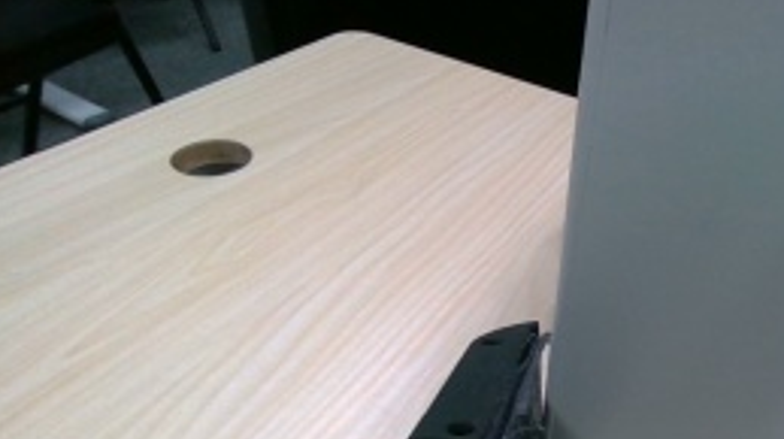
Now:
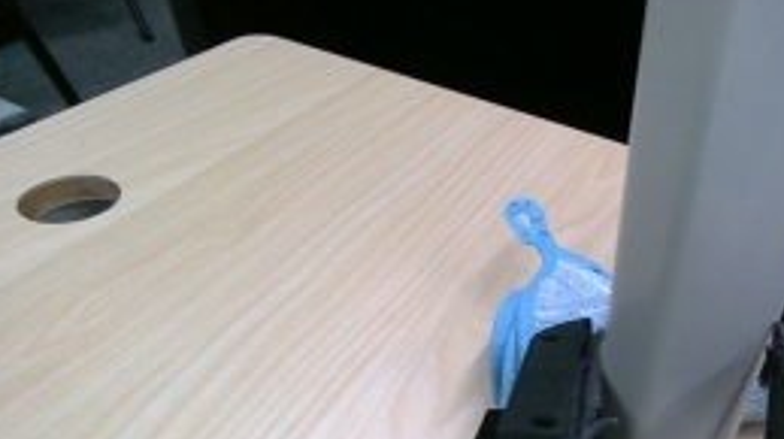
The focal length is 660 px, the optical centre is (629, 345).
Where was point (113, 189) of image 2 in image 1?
[244, 152]
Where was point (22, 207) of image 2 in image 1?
[174, 163]
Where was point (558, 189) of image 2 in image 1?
hidden
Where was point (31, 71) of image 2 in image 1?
[114, 74]
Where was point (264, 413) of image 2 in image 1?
[387, 329]
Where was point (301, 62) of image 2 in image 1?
[393, 54]
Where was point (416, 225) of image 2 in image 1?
[502, 190]
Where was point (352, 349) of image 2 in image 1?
[456, 285]
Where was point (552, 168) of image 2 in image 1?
hidden
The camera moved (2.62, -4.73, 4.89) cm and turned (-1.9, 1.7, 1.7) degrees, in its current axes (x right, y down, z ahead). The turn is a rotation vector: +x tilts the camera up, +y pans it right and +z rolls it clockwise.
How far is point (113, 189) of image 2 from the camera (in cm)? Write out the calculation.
In image 1: (244, 152)
Lens distortion: small
Corrected for the turn = (244, 152) rotated by (1.9, -1.7, -1.7) degrees = (207, 136)
Parallax in x = 207 − 113 = 94 px
Pixels from centre = 207 − 629 = -422 px
Depth = (focal length × move right − pixels from centre × move ahead) ÷ parallax = (660 × 2.62 − (-422) × 4.89) ÷ 94 = (1729.2 − (-2063.58)) ÷ 94 = 3792.78 ÷ 94 = 40.3 cm
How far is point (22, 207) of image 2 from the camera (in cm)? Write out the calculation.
In image 1: (174, 163)
Lens distortion: small
Corrected for the turn = (174, 163) rotated by (1.9, -1.7, -1.7) degrees = (134, 149)
Parallax in x = 134 − 22 = 112 px
Pixels from centre = 134 − 629 = -495 px
Depth = (focal length × move right − pixels from centre × move ahead) ÷ parallax = (660 × 2.62 − (-495) × 4.89) ÷ 112 = (1729.2 − (-2420.55)) ÷ 112 = 4149.75 ÷ 112 = 37.1 cm
